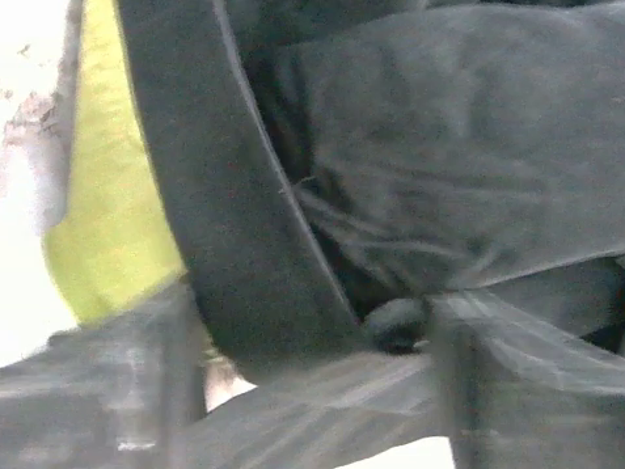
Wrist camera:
depth from camera for the surface at column 308, row 315
A. 3.8 cm B. 12.4 cm C. 6.9 cm D. 2.1 cm
=> B
Quick sanity check: the surface at column 561, row 75 more than 7.1 cm out from the camera?
A. No B. Yes
=> B
How far away does the surface at column 70, row 401 sit from the point where this was shot?
A. 4.4 cm B. 6.9 cm
=> B
how far away is the surface at column 308, row 315 from the surface at column 92, row 228
A. 15.9 cm B. 7.4 cm
=> A
Work out which of the surface at column 603, row 113 and the surface at column 299, row 26 is closer to the camera.
A. the surface at column 299, row 26 B. the surface at column 603, row 113
=> B
Guess how far the surface at column 105, row 173 is from the lens.
A. 48.1 cm B. 12.9 cm C. 92.9 cm D. 24.9 cm
=> D
